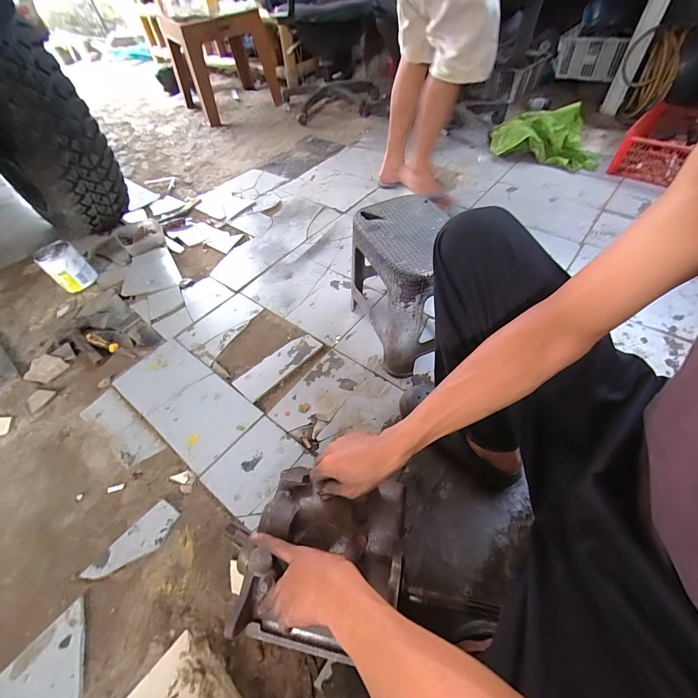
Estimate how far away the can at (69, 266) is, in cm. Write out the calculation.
Opposite edges: (45, 245), (88, 288)
Physical size: about 19.9 cm
Apparent size = sqrt((88 - 45)^2 + (288 - 245)^2) = 61 px
Focal length: about 340 px
Depth = focal length * physical size / apparent size = 340 * 19.9 / 61 = 110.9 cm
